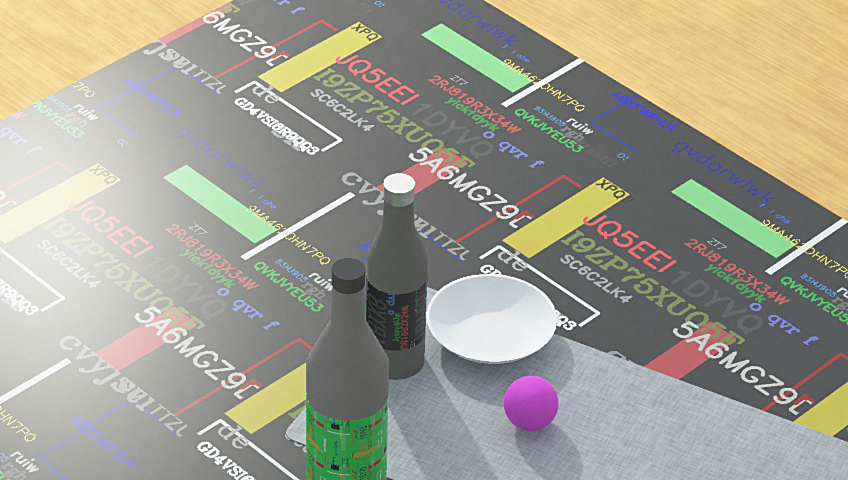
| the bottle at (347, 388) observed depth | 2.53m |
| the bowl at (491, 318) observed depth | 2.88m |
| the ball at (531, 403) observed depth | 2.73m |
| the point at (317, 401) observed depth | 2.55m |
